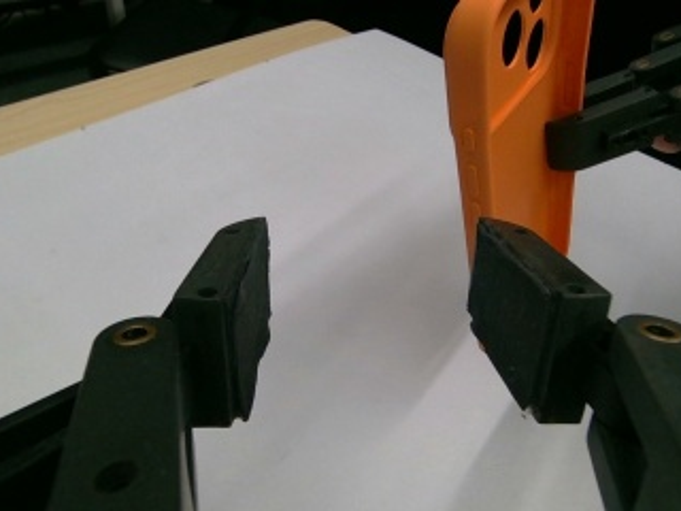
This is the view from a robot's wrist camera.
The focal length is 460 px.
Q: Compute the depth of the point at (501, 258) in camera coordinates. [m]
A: 0.09
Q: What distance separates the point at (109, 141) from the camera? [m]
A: 0.36
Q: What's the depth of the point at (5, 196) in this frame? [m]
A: 0.30
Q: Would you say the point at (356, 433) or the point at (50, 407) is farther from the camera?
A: point at (356, 433)
